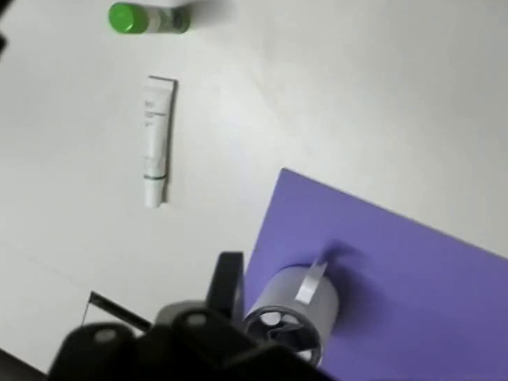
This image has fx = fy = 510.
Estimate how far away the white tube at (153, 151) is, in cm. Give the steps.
Physical size ~ 14.3 cm
Edges: (148, 207), (160, 78)
Apparent size = sqrt((160 - 148)**2 + (207 - 78)**2) = 130 px
Depth = focal length * physical size / apparent size = 510 * 14.3 / 130 = 56.1 cm
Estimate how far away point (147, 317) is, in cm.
65.8
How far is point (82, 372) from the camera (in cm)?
9.6
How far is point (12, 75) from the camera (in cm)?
59.5
